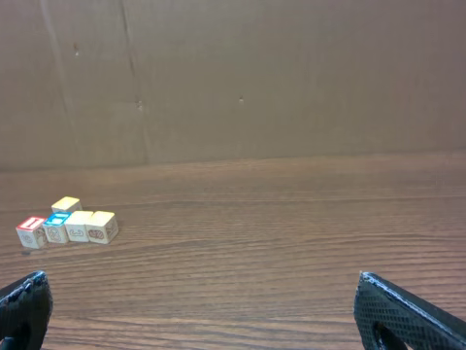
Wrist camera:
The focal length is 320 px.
Along the gripper's forward direction, how far do the fingertips have left to the pale yellow block @ [75, 223], in inches? -> 11.1
Along the gripper's forward direction, how far do the fingertips have left to the whitish block @ [30, 229], in inches? -> 10.7
to reach the pale yellow block @ [75, 223] do the jaws go right? Yes or no? -> no
Is the whitish block @ [30, 229] sitting left or right of the fingertips? -> left
